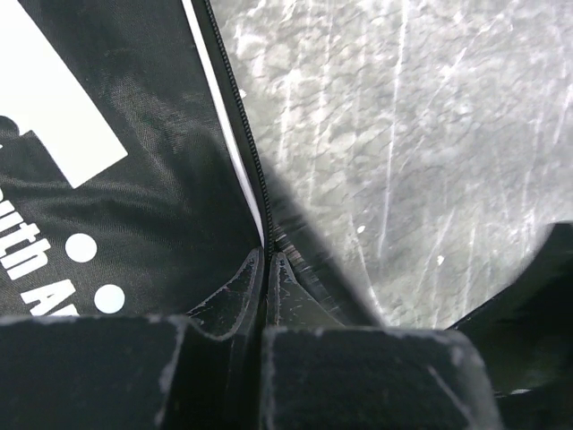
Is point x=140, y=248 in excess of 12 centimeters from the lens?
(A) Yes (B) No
A

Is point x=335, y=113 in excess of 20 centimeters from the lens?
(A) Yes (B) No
A

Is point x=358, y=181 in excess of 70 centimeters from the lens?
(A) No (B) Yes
A

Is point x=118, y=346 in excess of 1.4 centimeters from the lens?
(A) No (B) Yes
B

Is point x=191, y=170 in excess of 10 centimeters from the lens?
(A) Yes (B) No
A

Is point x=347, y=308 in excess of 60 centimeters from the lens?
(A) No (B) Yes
A

